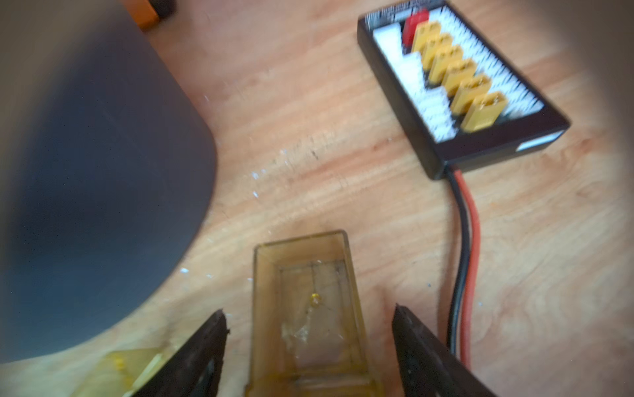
Input: Vertical misalignment, gripper frame, to the connector board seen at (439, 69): how much and which way? Give it in mm.
Output: 91 mm up in the tool frame.
Input: Range to the connector board? Give it in mm.
Output: The connector board sits about 142 mm away.
Input: Say whether the arm needs to shift left or right to align with the connector board.
Output: Easy: right.
